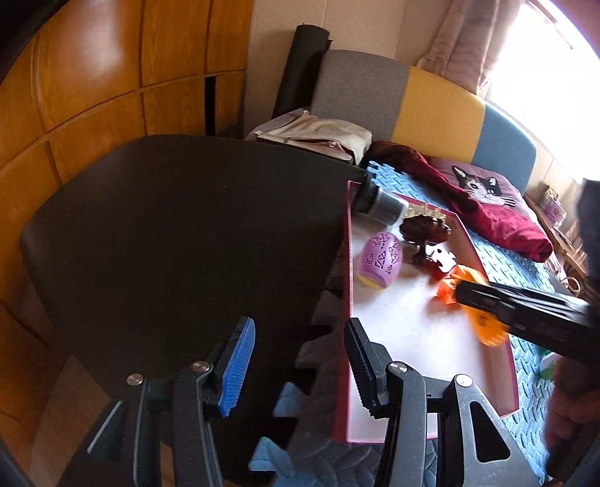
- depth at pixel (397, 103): 72.6 centimetres
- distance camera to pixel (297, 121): 70.0 centimetres
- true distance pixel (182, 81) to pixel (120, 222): 81.7 centimetres
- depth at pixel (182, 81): 64.7 centimetres
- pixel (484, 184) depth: 61.8 centimetres
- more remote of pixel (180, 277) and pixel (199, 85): Pixel (199, 85)
